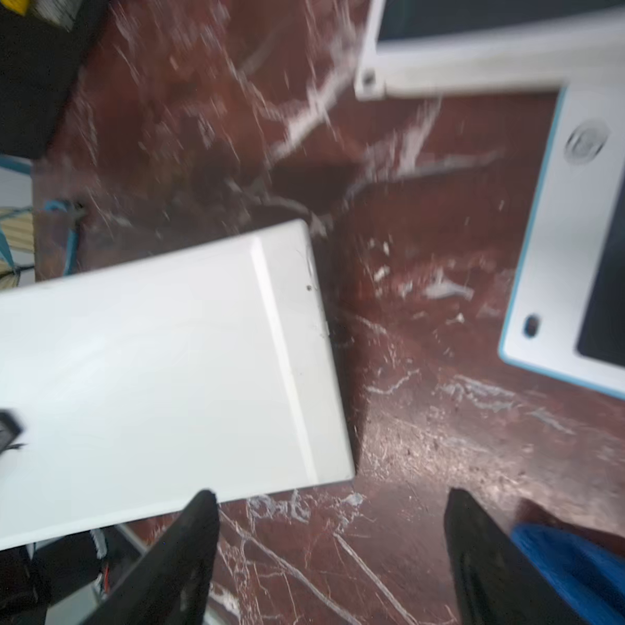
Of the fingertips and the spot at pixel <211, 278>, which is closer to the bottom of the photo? the fingertips
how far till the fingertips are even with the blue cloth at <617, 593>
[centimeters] 1.8
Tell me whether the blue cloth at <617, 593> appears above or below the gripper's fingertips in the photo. below
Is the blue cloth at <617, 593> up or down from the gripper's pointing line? down
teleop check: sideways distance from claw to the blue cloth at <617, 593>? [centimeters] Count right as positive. 11.7
